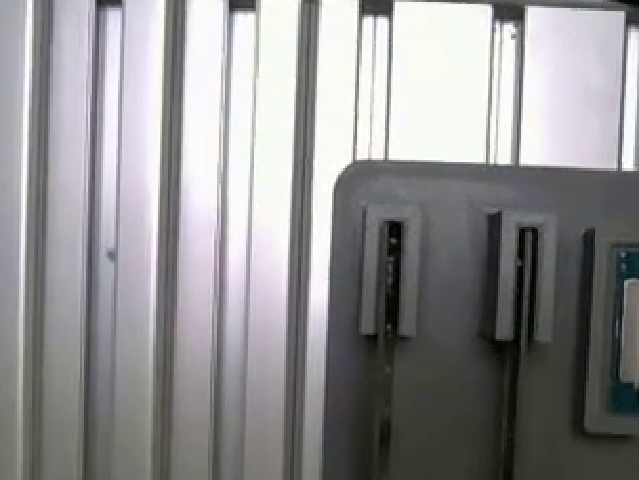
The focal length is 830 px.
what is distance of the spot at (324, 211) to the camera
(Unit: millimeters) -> 249 mm
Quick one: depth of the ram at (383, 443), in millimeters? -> 235 mm
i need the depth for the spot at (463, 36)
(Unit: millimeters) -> 251 mm
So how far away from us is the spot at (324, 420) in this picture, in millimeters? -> 240 mm
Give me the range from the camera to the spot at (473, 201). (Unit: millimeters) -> 242 mm
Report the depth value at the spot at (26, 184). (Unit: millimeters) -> 252 mm
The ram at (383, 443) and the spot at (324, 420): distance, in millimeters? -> 19 mm
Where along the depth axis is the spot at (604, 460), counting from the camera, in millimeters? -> 235 mm
